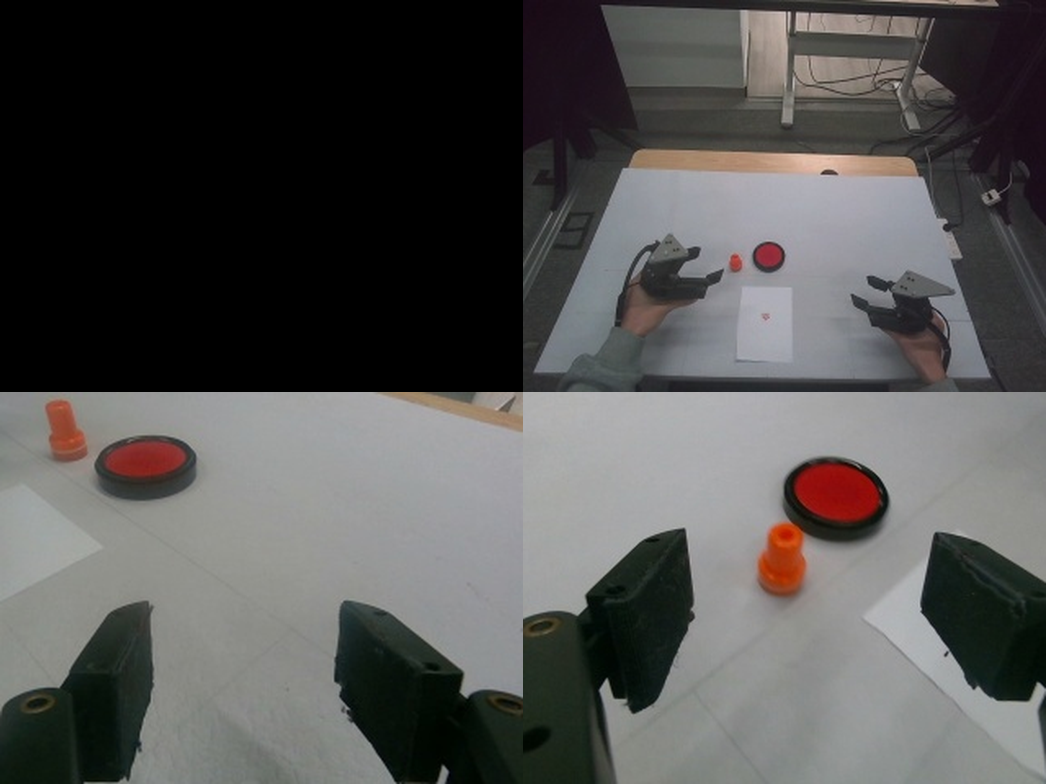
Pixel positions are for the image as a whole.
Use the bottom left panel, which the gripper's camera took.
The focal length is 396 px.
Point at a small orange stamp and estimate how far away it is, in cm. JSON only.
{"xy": [66, 431], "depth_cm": 28.4}
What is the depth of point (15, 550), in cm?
22.1
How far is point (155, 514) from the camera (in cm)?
24.3
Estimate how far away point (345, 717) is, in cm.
14.8
